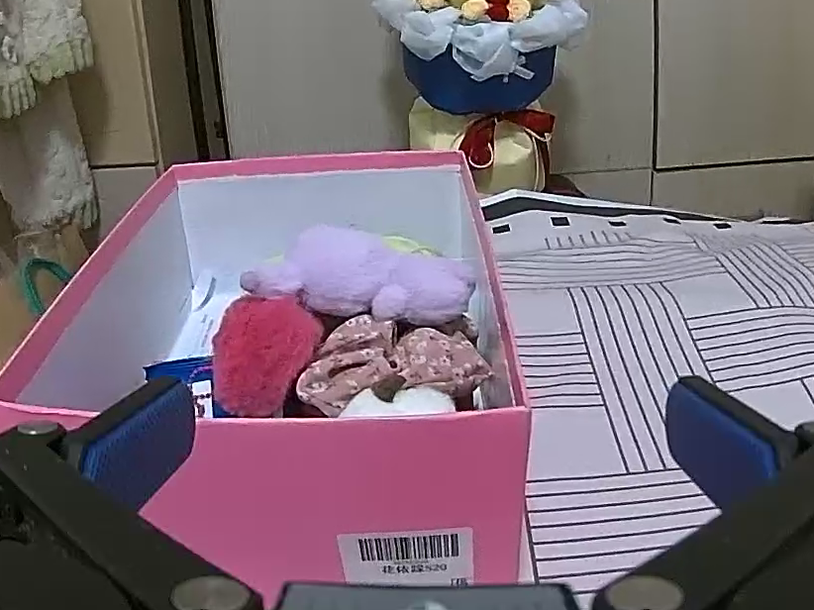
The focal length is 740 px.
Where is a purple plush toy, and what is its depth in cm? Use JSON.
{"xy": [340, 271], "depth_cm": 35.7}
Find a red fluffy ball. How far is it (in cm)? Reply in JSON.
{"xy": [267, 339], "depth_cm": 32.7}
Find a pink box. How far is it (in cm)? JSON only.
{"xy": [278, 504], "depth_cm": 24.3}
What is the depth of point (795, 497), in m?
0.07
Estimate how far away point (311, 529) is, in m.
0.25
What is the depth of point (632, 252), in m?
0.58
